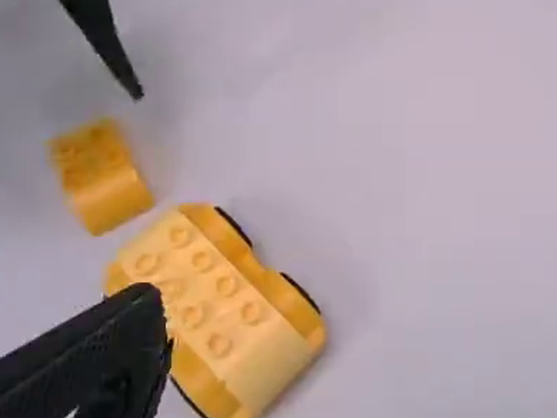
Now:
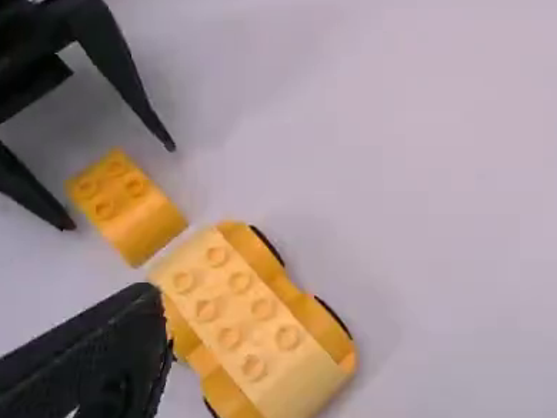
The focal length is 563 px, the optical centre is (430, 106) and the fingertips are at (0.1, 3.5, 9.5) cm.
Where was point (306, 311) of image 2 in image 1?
[272, 288]
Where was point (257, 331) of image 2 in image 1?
[222, 309]
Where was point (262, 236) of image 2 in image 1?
[227, 217]
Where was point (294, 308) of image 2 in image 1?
[260, 286]
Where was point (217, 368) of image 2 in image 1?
[182, 346]
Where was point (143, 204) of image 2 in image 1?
[114, 178]
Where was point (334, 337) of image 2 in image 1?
[302, 312]
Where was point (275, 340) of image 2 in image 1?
[240, 317]
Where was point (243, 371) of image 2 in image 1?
[208, 348]
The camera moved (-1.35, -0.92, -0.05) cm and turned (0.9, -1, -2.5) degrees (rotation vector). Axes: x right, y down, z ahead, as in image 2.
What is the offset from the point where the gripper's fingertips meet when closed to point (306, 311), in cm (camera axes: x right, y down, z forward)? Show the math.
Same point in image 1: (272, 288)
Lens distortion: small
With the camera's turn undone = (272, 288) rotated by (-0.9, 1, 2.5) degrees = (274, 290)
Parallax in x = 274 - 306 = -32 px
Pixels from centre = 274 - 430 = -156 px
Depth = (focal length × move right - pixels from centre × move ahead) / parallax = (563 × (-1.35) - (-156) × (-0.05)) / (-32) = (-760.05 - 7.8) / (-32) = -767.85 / (-32) = 24.0 cm
Right of the camera = (x - centre x) × depth / focal length = (306 - 430) × 24.0 / 563 = -5.3 cm
Down from the camera = (y - centre y) × depth / focal length = (311 - 106) × 24.0 / 563 = 8.7 cm
From the fingertips = (right, down, depth) - fingertips = (-5.3, 8.7, 24.0) - (0.1, 3.5, 9.5) = (-5.4, 5.2, 14.5) cm
Would the fingertips close on that exact spot? no
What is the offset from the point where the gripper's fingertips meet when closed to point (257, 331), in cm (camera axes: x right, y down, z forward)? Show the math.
Same point in image 1: (222, 309)
Lens distortion: small
With the camera's turn undone = (222, 309) rotated by (-0.9, 1, 2.5) degrees = (223, 309)
Parallax in x = 223 - 257 = -34 px
Pixels from centre = 223 - 430 = -207 px
Depth = (focal length × move right - pixels from centre × move ahead) / parallax = (563 × (-1.35) - (-207) × (-0.05)) / (-34) = (-760.05 - 10.35) / (-34) = -770.4 / (-34) = 22.7 cm
Right of the camera = (x - centre x) × depth / focal length = (257 - 430) × 22.7 / 563 = -7.0 cm
Down from the camera = (y - centre y) × depth / focal length = (331 - 106) × 22.7 / 563 = 9.1 cm
From the fingertips = (right, down, depth) - fingertips = (-7.0, 9.1, 22.7) - (0.1, 3.5, 9.5) = (-7.1, 5.6, 13.2) cm
Would the fingertips close on that exact spot? no
